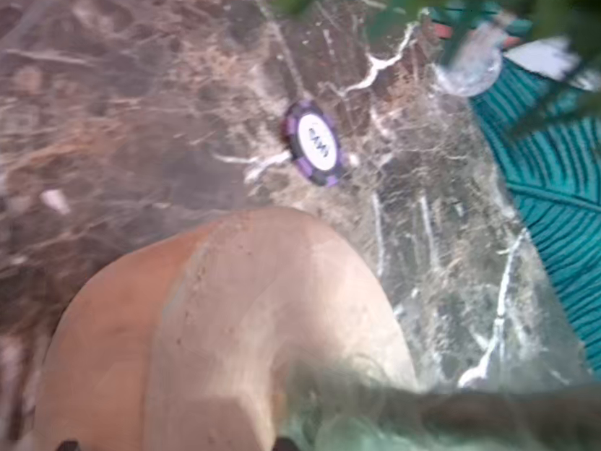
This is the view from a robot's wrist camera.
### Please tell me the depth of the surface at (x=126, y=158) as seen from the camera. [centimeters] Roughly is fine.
15 cm

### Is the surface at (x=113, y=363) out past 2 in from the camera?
Yep

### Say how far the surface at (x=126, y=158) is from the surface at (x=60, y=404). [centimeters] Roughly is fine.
8 cm

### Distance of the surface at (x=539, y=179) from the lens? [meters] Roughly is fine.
0.49 m

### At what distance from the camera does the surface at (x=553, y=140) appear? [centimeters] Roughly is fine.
47 cm

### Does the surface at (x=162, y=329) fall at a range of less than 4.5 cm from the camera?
Nope

